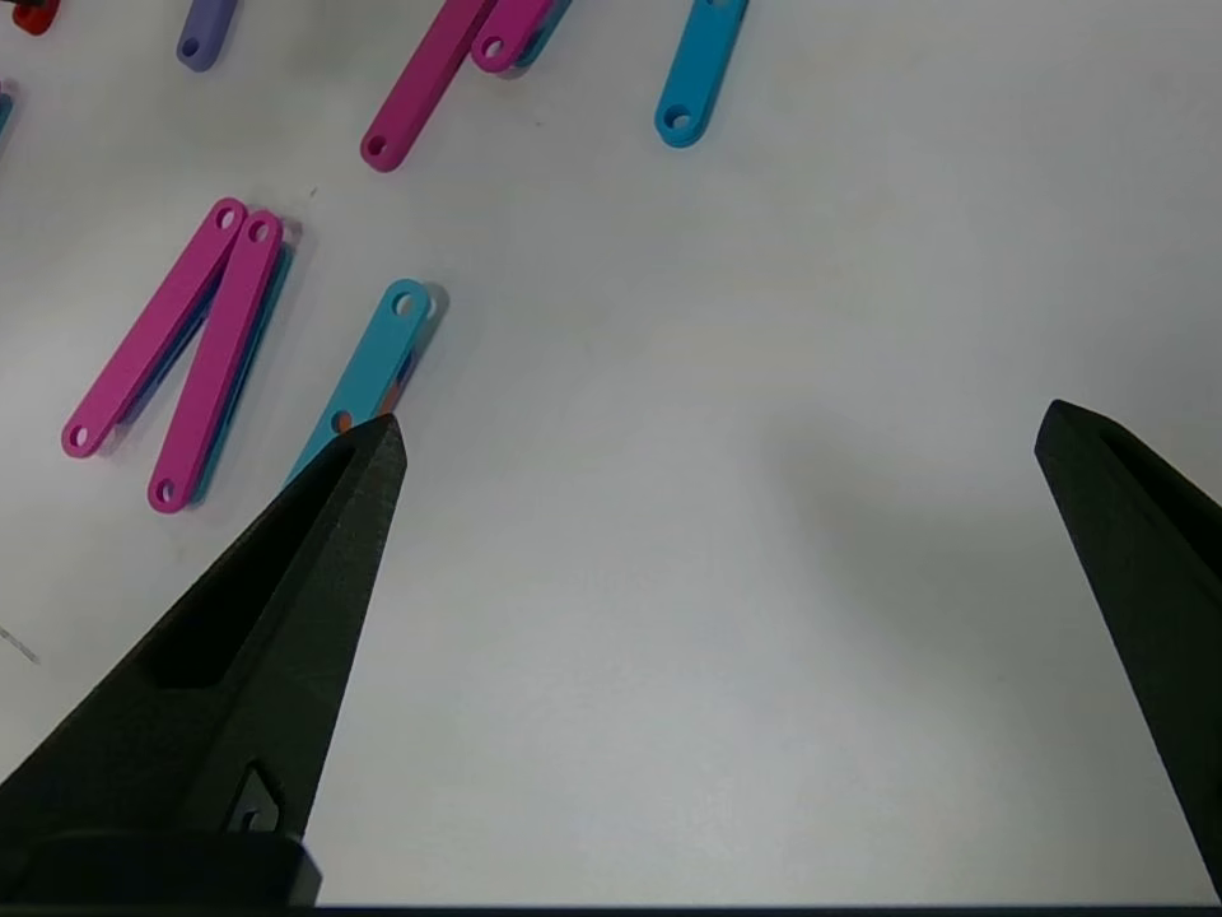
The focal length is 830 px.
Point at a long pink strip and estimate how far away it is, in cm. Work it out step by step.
Position in the image: (150, 339)
Opposite edges: (71, 455), (241, 204)
Size in pixels = √((241 - 71)² + (455 - 204)²) = 303 px
Real size ≈ 12.9 cm
Depth = focal length × real size / size in pixels = 830 × 12.9 / 303 = 35.3 cm
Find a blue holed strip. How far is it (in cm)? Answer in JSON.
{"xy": [4, 103], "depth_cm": 42.3}
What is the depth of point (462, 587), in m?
0.295
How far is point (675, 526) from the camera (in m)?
0.277
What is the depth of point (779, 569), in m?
0.264
